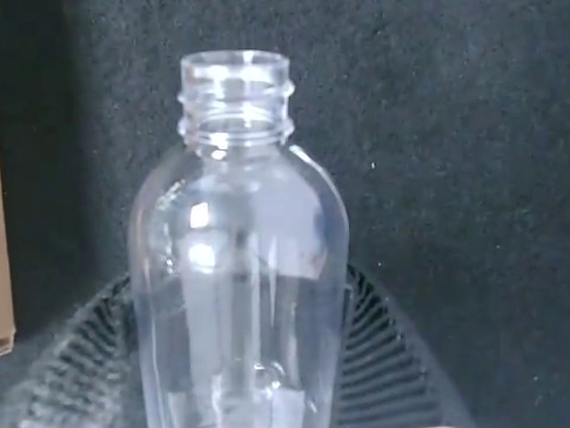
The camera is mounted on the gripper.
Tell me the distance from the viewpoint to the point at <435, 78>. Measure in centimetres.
The depth is 17.3 centimetres.
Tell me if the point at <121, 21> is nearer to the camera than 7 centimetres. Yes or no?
no
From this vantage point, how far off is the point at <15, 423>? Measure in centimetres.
About 9.3 centimetres from the camera.
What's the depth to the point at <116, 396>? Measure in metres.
The point at <116, 396> sits about 0.108 metres away.
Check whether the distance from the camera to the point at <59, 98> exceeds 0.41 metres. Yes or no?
no
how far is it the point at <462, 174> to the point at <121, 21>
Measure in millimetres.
The distance is about 121 millimetres.
